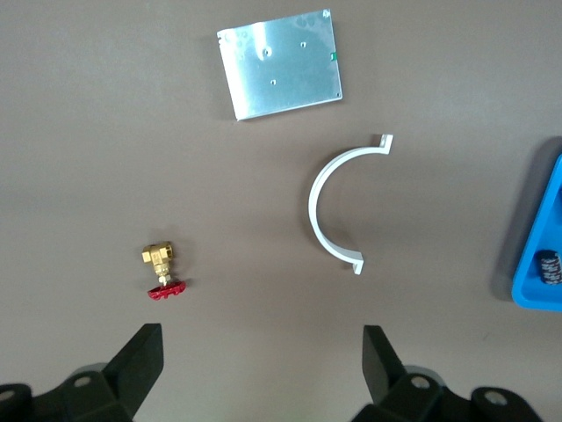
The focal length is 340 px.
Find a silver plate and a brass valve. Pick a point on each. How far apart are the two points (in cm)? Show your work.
Silver plate: pixel (279, 61), depth ≈ 39.1 cm
Brass valve: pixel (159, 255), depth ≈ 46.6 cm
Offset across the image ≈ 28.5 cm
Depth offset = 46.6 − 39.1 = 7.5 cm
Distance = √(offset across the image² + depth offset²) = √(28.5² + 7.5²) = 29.5 cm
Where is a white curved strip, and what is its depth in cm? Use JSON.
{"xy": [352, 257], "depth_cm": 48.7}
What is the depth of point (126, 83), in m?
0.42
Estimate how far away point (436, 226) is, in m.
0.51
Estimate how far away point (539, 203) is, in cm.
50.9
